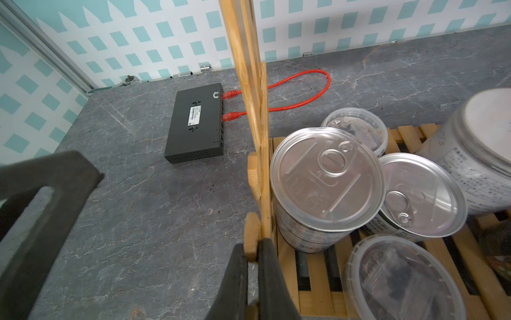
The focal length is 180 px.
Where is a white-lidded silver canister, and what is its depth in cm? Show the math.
Position in the image: (325, 170)
Endpoints: (274, 196), (383, 179)
Apparent size = √((383 − 274)² + (196 − 179)²) = 110 px
Real size ≈ 7.7 cm
Distance from the camera = focal length × real size ÷ apparent size = 180 × 7.7 ÷ 110 = 12.6 cm
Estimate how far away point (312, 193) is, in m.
0.13
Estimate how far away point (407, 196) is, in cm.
17.1
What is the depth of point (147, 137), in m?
0.38
